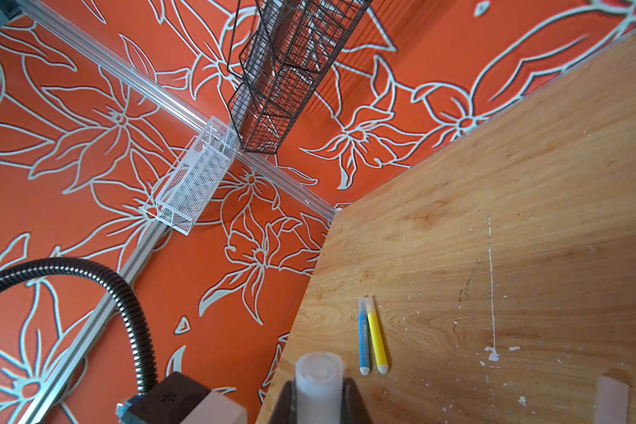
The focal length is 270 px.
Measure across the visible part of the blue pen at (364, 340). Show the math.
Real size ≈ 12.8 cm
Edges: (363, 297), (365, 375)
Size in the image = √((365 - 363)² + (375 - 297)²) = 78 px
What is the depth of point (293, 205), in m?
0.906
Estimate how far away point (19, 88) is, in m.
0.639
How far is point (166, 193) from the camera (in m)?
0.583
